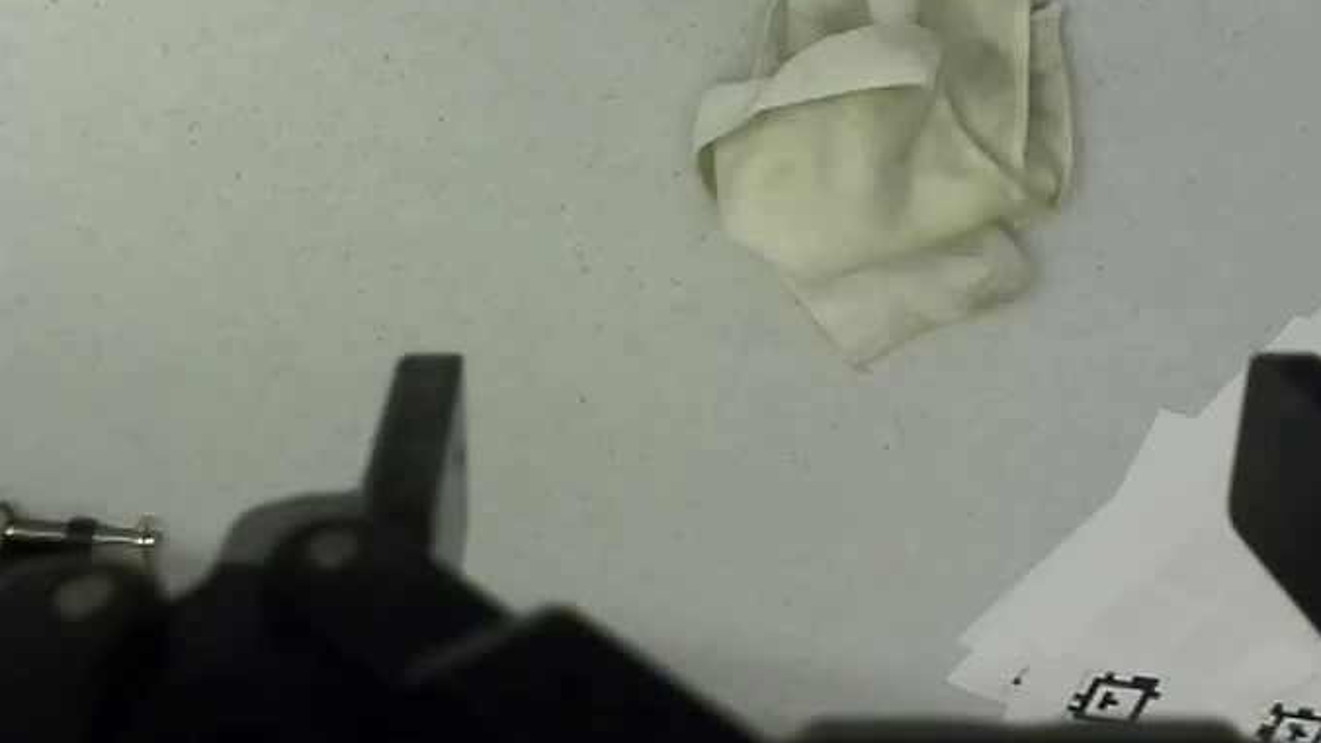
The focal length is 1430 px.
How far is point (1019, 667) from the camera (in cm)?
77.4
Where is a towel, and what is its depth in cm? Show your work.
Position in the image: (886, 143)
Endpoints: (716, 201), (1061, 49)
Apparent size = √((1061 − 716)² + (201 − 49)²) = 377 px
True size ≈ 15.1 cm
Depth = focal length × true size / apparent size = 1430 × 15.1 / 377 = 57.3 cm
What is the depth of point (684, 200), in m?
0.630
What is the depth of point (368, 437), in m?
0.711
